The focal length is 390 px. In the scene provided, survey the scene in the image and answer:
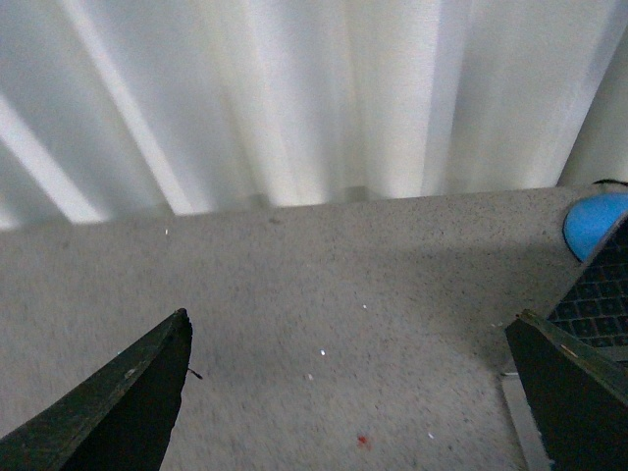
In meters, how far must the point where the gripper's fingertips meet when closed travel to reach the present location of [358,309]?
0.294

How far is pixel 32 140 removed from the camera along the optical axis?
436 mm

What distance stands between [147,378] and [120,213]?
20.44 inches

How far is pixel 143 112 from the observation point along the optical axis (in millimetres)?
405

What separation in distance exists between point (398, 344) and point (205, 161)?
12.02 inches

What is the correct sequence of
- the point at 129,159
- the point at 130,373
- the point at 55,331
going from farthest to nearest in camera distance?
the point at 129,159 → the point at 55,331 → the point at 130,373

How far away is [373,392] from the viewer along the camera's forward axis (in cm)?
33.1

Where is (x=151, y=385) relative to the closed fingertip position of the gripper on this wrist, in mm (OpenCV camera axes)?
(-41, 7, -24)

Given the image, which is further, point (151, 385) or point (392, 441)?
point (392, 441)

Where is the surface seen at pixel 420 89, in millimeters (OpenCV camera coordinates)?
(105, -150, 386)

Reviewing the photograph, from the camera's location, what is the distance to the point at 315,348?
1.198 feet

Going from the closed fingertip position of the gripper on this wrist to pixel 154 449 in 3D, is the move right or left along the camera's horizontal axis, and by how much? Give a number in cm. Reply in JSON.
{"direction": "left", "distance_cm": 4.3}

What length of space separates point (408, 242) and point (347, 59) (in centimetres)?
20.6

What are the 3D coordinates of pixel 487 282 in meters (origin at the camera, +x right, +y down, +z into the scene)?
(0.177, 0.042, 0.398)

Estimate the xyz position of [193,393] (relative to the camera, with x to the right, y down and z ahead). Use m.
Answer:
(-0.106, 0.135, 0.345)

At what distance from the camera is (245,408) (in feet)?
1.088

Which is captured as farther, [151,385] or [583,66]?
[583,66]

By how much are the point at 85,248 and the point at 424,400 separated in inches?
17.23

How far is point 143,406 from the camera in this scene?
0.076m

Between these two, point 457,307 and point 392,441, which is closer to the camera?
point 392,441

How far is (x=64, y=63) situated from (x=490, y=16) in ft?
1.381

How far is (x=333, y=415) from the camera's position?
1.053ft

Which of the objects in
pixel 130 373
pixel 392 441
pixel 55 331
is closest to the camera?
pixel 130 373

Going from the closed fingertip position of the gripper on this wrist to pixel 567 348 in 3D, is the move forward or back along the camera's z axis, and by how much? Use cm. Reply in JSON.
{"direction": "back", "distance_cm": 1.9}

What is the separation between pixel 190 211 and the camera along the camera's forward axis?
0.516m

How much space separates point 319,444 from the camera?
0.306 meters

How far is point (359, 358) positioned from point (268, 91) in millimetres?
272
